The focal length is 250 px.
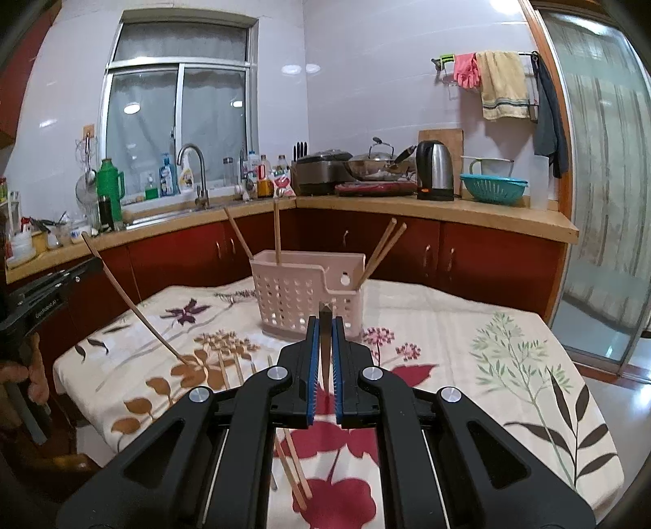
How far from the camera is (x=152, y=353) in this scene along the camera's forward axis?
0.377 metres

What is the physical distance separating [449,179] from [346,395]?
0.936 m

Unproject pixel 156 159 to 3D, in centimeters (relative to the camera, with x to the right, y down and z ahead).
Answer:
(-108.1, -65.7, 123.7)

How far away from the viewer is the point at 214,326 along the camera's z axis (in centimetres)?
48.0

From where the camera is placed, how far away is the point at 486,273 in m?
0.615

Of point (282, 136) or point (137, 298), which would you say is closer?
point (137, 298)

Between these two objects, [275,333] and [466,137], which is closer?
[275,333]

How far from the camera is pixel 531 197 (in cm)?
70.4

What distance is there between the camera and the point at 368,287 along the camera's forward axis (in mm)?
669

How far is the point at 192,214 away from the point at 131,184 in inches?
34.09

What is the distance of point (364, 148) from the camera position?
4.805 feet

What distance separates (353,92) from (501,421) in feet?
5.814

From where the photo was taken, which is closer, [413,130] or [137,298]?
[137,298]

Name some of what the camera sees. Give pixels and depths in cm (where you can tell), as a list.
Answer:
- kettle [434,171]: 80.1 cm
- teal colander [492,189]: 75.9 cm
- dark-tipped chopstick [324,322]: 11.6 cm
- sliding glass door [602,204]

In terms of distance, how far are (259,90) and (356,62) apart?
707 mm

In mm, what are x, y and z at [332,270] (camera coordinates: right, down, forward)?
(11, 14, 426)

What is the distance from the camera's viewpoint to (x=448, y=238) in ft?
2.233

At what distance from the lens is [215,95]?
142.7 cm
